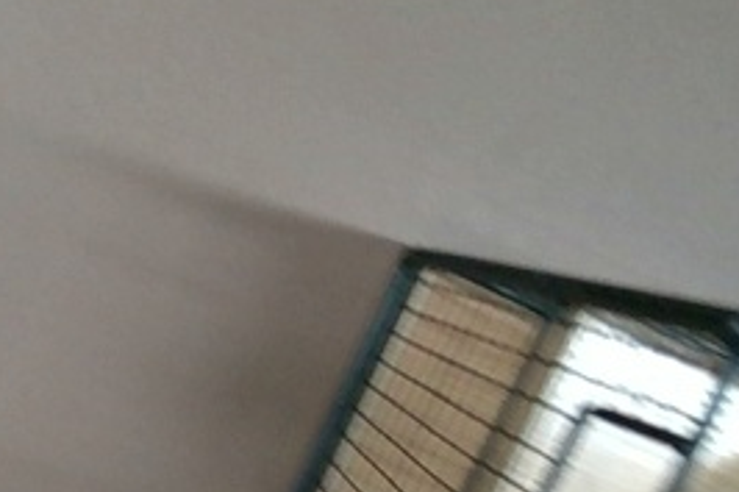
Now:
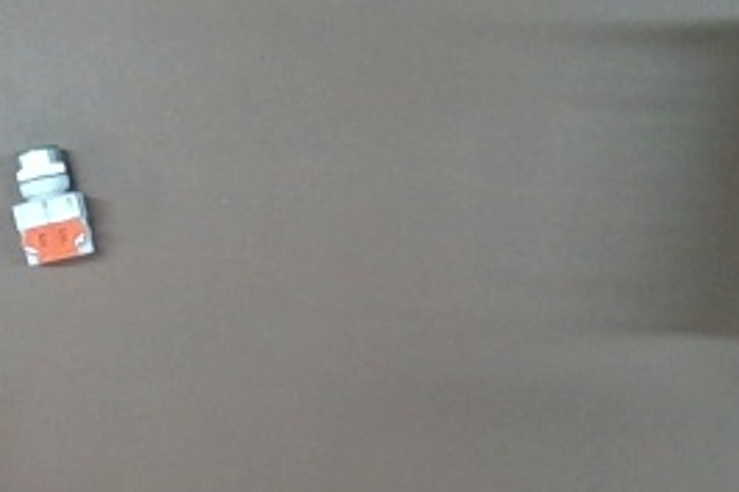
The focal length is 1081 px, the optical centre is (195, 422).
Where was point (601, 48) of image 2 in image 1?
[128, 192]
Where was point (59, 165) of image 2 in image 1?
out of view
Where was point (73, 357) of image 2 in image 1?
out of view
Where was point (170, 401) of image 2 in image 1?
out of view
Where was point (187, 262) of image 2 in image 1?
out of view
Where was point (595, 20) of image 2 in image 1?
[129, 156]
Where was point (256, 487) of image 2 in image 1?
out of view
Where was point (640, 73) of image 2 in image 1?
[167, 238]
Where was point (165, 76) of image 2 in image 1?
out of view
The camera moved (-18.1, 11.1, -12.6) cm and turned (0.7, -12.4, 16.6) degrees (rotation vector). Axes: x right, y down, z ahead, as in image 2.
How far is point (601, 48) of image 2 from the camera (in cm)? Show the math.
Same point in image 1: (128, 192)
Lens distortion: small
Corrected for the turn = (128, 192) rotated by (-0.7, 12.4, -16.6) degrees = (298, 200)
Disparity in x = 298 − 601 = -303 px
Pixels from centre = 298 − 195 = 103 px
Depth = (focal length × move right − pixels from centre × move ahead) / disparity = (1081 × (-18.1) − 103 × (-12.6)) / (-303) = (-19566.1 − (-1297.8)) / (-303) = -18268.3 / (-303) = 60.3 cm
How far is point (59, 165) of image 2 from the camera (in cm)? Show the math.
Same point in image 1: out of view, so can't triangulate
Depth ≈ 59.7 cm
